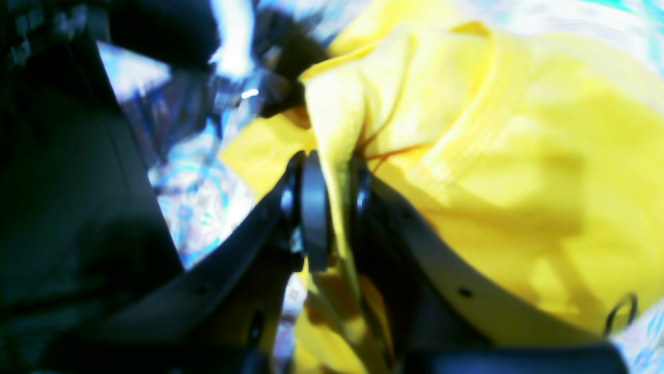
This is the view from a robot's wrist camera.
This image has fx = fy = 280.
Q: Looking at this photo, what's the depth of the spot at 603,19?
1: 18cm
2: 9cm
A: 1
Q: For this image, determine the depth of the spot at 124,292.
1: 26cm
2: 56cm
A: 1
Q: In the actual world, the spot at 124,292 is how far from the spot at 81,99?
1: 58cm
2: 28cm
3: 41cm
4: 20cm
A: 4
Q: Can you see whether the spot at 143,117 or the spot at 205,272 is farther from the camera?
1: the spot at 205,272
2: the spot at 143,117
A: 2
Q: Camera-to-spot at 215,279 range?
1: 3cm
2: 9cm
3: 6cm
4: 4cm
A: 3
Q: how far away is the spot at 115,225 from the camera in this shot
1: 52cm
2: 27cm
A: 2
